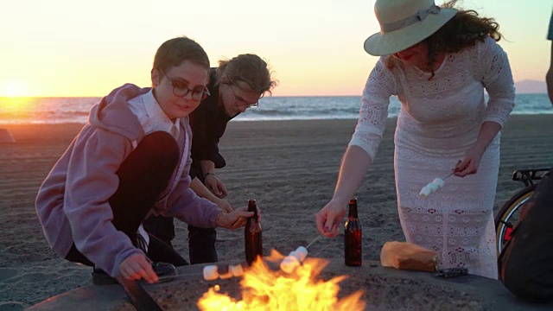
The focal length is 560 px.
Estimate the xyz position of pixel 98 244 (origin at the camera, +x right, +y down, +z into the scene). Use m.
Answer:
(-0.77, 0.38, 2.45)

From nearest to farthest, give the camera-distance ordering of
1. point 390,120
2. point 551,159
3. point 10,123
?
1. point 551,159
2. point 10,123
3. point 390,120

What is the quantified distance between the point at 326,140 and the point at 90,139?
43.2ft

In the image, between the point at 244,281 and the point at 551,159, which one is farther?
the point at 551,159

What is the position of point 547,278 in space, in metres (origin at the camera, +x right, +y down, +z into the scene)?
(1.06, 0.48, 2.21)

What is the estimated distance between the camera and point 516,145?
13828 mm

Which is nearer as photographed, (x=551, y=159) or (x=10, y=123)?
(x=551, y=159)

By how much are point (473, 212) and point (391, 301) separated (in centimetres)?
102

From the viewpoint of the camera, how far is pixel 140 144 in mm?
2777

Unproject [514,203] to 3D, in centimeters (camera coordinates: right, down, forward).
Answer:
(179, 36, 425)

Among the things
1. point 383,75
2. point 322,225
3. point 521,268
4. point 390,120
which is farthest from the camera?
point 390,120

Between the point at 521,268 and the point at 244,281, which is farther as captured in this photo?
the point at 244,281

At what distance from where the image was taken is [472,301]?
8.11 feet

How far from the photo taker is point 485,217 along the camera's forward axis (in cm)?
343

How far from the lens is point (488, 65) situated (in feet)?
10.3

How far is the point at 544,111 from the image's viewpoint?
137ft

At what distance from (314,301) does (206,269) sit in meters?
0.54

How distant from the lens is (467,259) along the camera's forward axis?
3.46 metres

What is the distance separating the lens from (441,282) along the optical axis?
104 inches

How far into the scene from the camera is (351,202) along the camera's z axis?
3023 mm

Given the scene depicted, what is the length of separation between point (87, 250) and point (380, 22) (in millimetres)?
1892

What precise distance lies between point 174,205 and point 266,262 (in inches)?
27.5

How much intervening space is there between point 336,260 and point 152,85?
4.40 feet
